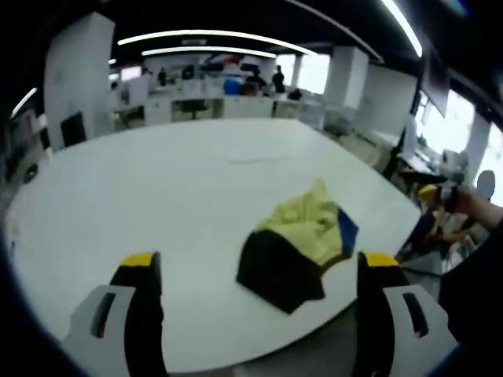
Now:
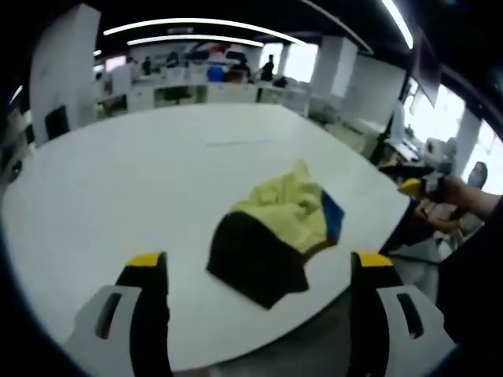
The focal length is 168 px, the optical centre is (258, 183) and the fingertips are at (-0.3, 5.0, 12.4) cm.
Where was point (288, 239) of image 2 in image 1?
[308, 253]
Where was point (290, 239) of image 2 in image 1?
[310, 254]
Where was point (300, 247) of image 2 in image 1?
[318, 261]
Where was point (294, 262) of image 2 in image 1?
[313, 273]
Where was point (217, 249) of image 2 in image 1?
[245, 263]
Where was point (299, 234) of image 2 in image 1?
[318, 249]
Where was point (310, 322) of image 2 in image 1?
[325, 326]
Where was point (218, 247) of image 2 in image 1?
[246, 261]
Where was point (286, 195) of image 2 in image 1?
[306, 214]
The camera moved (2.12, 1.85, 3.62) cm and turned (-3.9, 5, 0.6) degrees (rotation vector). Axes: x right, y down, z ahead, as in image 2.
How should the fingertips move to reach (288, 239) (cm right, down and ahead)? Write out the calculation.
Match in image 1: (308, 253)
Lens distortion: small
With the camera's turn undone = (308, 253) rotated by (3.9, -5, -0.6) degrees = (292, 238)
Shift in x = 292 - 288 = 4 px, too small to triangulate
Depth ≈ 29.6 cm
Right of the camera ≈ 5.7 cm
Down from the camera ≈ 10.3 cm
Offset = (right, down, depth) - fingertips = (5.7, 10.3, 29.6) - (-0.3, 5.0, 12.4) = (6.0, 5.3, 17.2) cm
Between the fingers? no
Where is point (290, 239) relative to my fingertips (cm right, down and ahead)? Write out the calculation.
Match in image 1: (310, 254)
Lens distortion: small
With the camera's turn undone = (310, 254) rotated by (3.9, -5, -0.6) degrees = (294, 239)
Shift in x = 294 - 290 = 4 px, too small to triangulate
Depth ≈ 29.6 cm
Right of the camera ≈ 6.0 cm
Down from the camera ≈ 10.5 cm
Offset = (right, down, depth) - fingertips = (6.0, 10.5, 29.6) - (-0.3, 5.0, 12.4) = (6.3, 5.5, 17.2) cm
Between the fingers? no
